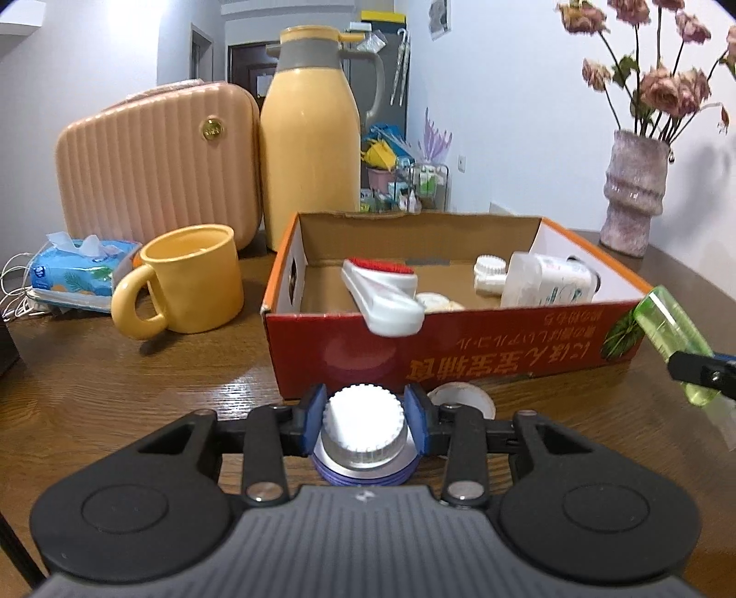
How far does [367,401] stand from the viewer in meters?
0.15

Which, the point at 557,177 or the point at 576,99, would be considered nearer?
the point at 576,99

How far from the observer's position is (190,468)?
0.06m

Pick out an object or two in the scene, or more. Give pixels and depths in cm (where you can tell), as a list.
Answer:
- loose white lid (460, 398)
- tall yellow thermos jug (310, 137): 38.1 cm
- white ribbed cap (365, 421): 13.9 cm
- white bottle (547, 280): 27.1 cm
- table (115, 376): 23.3 cm
- ribbed peach case (156, 166): 34.7 cm

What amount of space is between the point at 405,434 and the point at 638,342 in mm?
261

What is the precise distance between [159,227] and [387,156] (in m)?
2.31

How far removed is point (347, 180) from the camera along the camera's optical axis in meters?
0.44

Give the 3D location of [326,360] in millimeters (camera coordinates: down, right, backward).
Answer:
(33, -25, -210)

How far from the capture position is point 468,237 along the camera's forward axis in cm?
42.0

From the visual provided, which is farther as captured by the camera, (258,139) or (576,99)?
(576,99)

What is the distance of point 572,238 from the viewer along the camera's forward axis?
1.159 ft

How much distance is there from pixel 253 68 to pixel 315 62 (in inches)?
174.51

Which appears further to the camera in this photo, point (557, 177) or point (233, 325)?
point (557, 177)

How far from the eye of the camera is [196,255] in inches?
10.26

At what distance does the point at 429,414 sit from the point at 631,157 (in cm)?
65.0

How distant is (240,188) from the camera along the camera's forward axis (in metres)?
0.39

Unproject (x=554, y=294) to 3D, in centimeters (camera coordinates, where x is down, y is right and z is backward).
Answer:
(-1.1, 16.9, -27.7)

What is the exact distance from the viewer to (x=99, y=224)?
0.36 m
